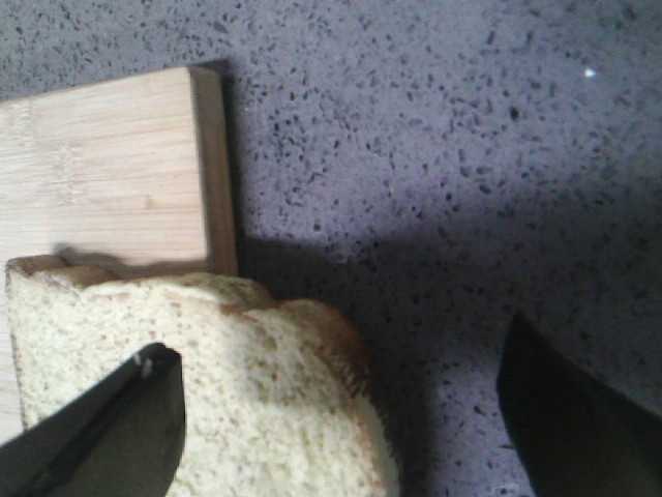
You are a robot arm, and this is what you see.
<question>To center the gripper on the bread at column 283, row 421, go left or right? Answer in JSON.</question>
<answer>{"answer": "left"}</answer>
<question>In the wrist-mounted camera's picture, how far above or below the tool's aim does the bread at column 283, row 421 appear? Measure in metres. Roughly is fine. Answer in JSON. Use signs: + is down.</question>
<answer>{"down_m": 0.03}</answer>
